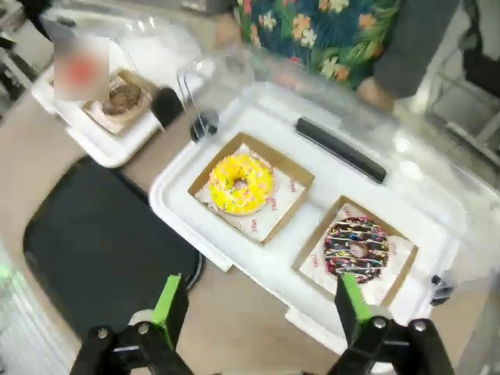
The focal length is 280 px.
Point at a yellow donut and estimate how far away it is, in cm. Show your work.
Position in the image: (235, 201)
Edge pixels: (209, 185), (272, 185)
Span in pixels = 272 - 209 = 63 px
Real span ≈ 9.1 cm
Distance from the camera = focal length * real span / span in pixels = 280 * 9.1 / 63 = 40.4 cm
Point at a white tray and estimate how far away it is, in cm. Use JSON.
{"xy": [268, 263], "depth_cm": 39.0}
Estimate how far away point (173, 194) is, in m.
0.438
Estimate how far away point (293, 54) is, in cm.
46.3
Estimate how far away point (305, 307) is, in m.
0.362
